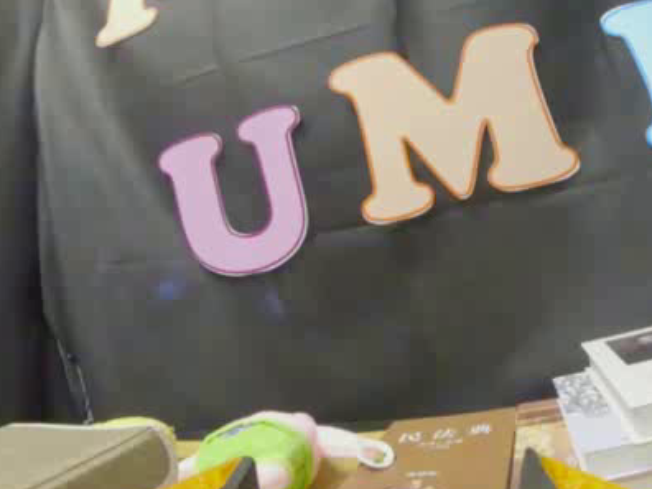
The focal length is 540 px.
[INFO] camera-nearest of the spot at (x=631, y=292) and the spot at (x=219, y=288): The spot at (x=631, y=292).
[INFO] camera-nearest of the spot at (x=605, y=331) and the spot at (x=157, y=470): The spot at (x=157, y=470).
[INFO] camera-nearest of the spot at (x=13, y=23) and the spot at (x=590, y=213): The spot at (x=590, y=213).
[INFO] point-to-point distance the spot at (x=605, y=331)–the spot at (x=321, y=185): 0.572 m.
[INFO] camera-to-spot at (x=321, y=185) distance: 0.968 m.
[INFO] est. distance the spot at (x=590, y=213) to the spot at (x=219, y=288): 0.696 m.
